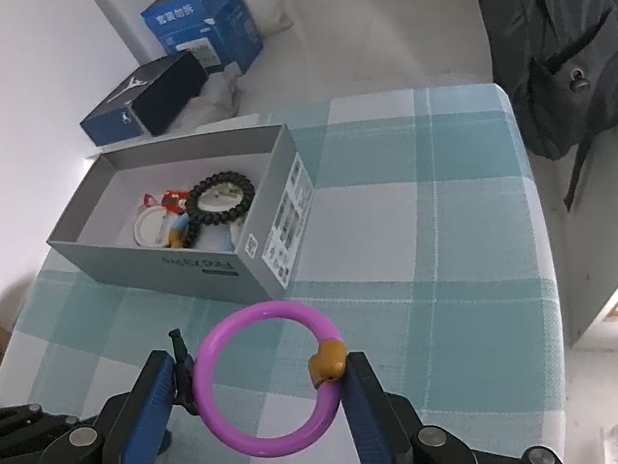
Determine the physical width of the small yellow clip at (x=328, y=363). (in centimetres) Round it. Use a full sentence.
The small yellow clip at (x=328, y=363) has a width of 1 centimetre.

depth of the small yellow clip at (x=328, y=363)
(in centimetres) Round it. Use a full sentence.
In this image, the depth of the small yellow clip at (x=328, y=363) is roughly 11 centimetres.

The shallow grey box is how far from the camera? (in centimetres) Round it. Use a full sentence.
The estimated depth of the shallow grey box from the camera is 31 centimetres.

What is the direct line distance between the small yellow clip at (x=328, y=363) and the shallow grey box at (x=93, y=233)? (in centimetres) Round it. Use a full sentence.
A string stretched from the small yellow clip at (x=328, y=363) to the shallow grey box at (x=93, y=233) would measure 27 centimetres.

